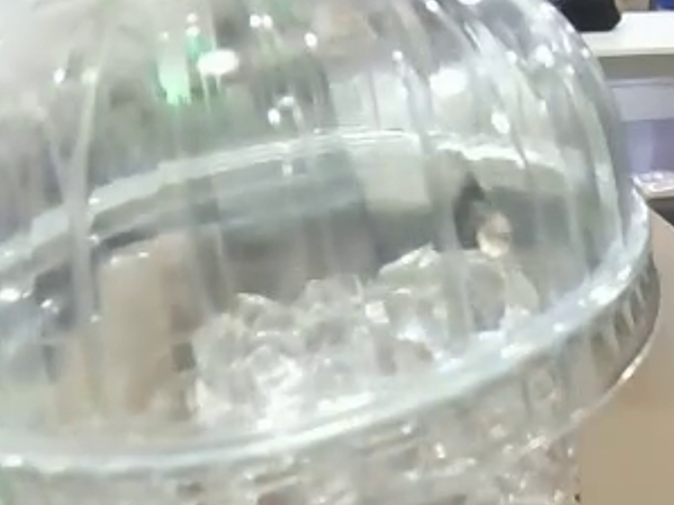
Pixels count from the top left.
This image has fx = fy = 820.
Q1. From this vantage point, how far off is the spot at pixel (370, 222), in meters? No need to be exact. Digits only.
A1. 0.08

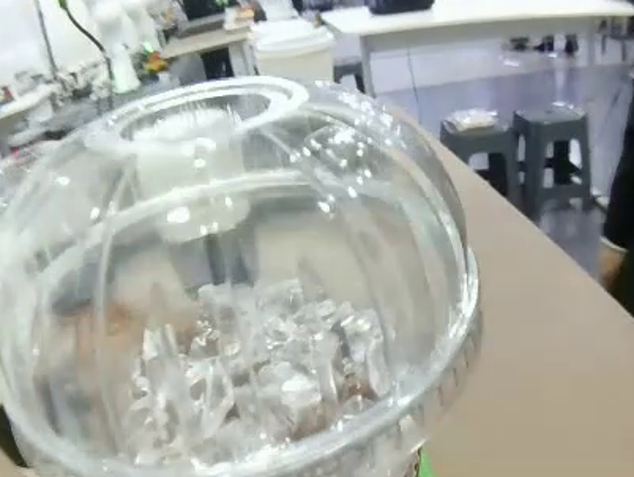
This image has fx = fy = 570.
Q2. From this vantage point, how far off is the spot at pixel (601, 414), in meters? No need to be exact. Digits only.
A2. 0.30

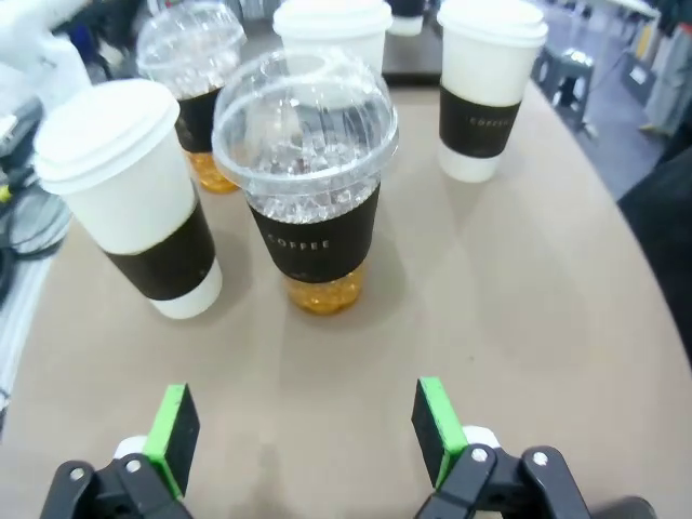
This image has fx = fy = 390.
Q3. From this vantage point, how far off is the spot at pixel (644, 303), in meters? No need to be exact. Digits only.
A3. 0.22

